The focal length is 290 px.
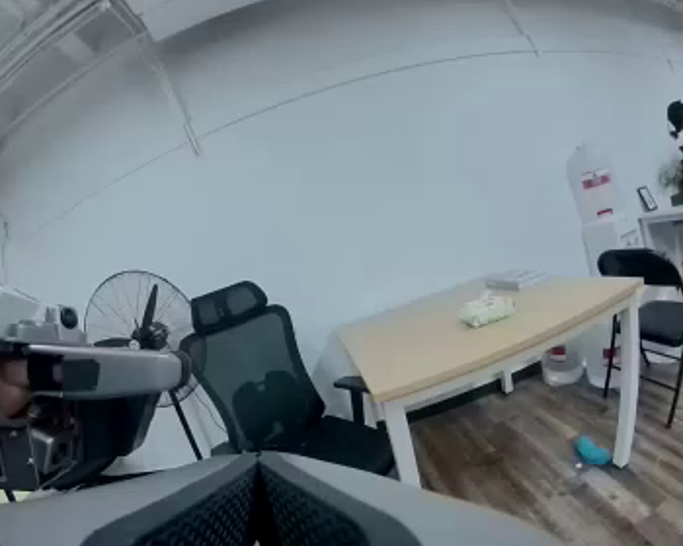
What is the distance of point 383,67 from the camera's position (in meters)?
1.821

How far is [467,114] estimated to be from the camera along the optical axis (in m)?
1.878

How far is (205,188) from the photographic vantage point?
5.407ft

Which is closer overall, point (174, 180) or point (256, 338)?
point (256, 338)

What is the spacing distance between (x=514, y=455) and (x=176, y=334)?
1.796m

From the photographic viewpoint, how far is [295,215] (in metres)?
1.710

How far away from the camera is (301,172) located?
1725mm

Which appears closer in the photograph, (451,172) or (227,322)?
(227,322)

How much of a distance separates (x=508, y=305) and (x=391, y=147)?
121.9 cm

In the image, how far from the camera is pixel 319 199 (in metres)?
1.731

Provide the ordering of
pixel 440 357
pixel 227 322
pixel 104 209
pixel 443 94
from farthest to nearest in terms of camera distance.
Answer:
1. pixel 443 94
2. pixel 104 209
3. pixel 227 322
4. pixel 440 357

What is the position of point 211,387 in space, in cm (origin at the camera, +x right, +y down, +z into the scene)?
(-50.9, 45.9, 103.7)

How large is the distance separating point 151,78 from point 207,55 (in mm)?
427

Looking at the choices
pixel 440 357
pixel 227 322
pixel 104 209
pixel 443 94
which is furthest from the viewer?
pixel 443 94

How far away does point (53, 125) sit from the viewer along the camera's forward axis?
4.870ft

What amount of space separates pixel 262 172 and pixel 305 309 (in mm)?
857

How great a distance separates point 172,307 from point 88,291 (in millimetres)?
892

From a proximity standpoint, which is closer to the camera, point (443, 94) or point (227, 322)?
point (227, 322)

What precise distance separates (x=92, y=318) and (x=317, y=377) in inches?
53.73

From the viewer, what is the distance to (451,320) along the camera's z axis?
3.777 ft

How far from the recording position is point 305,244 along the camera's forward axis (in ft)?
5.621

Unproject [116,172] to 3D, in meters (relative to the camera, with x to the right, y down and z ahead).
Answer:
(-1.449, -0.734, 1.566)

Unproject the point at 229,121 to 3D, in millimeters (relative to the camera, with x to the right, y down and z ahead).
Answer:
(-656, -974, 1682)
